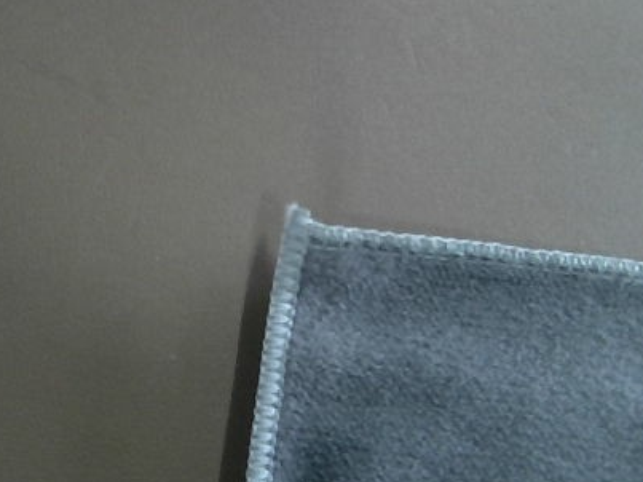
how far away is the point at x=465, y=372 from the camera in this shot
189 millimeters

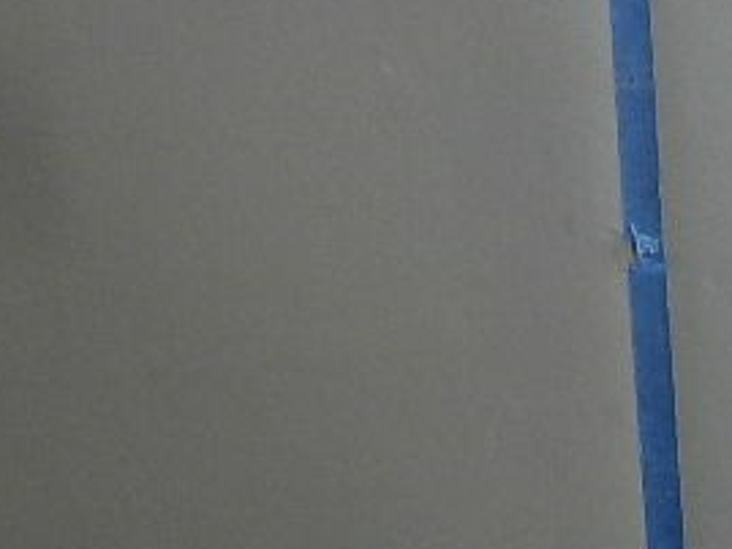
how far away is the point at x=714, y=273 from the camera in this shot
311 millimeters

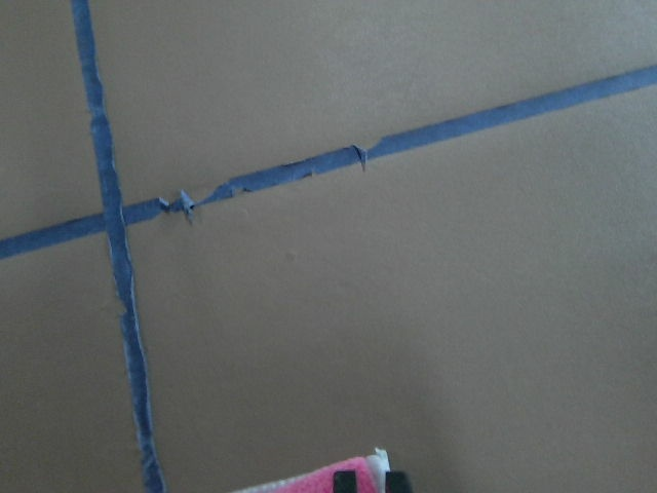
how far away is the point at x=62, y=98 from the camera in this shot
256 millimeters

